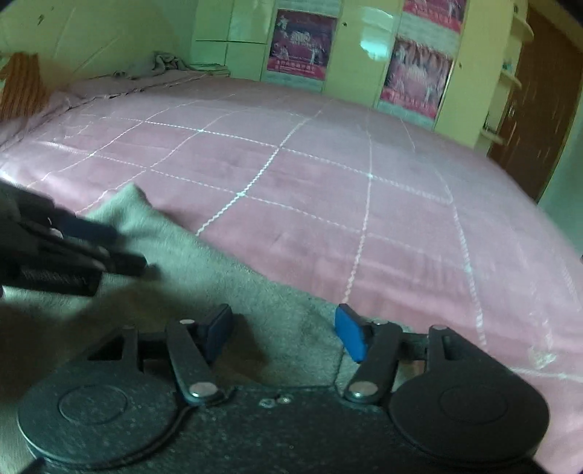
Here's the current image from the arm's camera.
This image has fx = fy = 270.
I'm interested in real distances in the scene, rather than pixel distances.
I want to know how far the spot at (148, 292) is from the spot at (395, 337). About 13.3 centimeters.
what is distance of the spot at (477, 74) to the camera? About 117.3 centimeters.
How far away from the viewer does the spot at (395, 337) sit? About 8.6 centimeters.
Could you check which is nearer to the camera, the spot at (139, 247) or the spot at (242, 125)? The spot at (139, 247).
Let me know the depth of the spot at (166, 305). About 14.0 centimeters.
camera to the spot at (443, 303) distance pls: About 20.5 centimeters.
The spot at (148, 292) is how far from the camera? About 14.3 centimeters.
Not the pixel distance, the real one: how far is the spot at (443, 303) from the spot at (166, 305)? About 21.3 centimeters.
